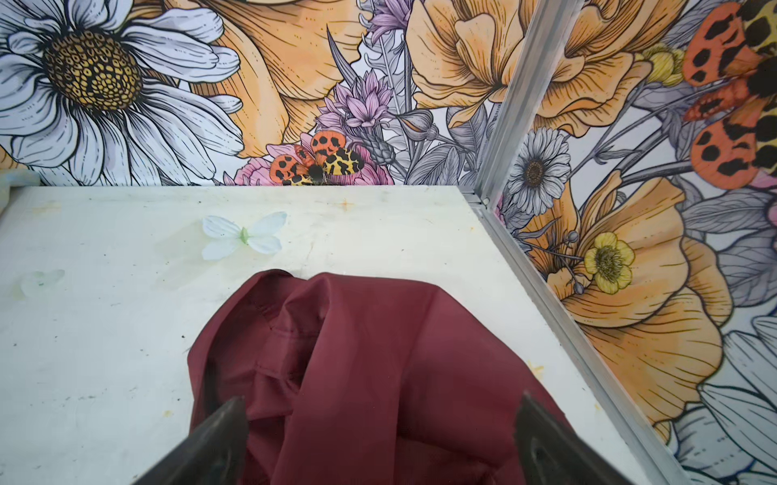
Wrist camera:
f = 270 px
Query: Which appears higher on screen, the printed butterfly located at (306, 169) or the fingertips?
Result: The printed butterfly located at (306, 169)
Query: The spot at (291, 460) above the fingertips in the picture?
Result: No
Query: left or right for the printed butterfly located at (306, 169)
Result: Left
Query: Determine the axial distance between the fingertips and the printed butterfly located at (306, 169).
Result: 40.5 centimetres
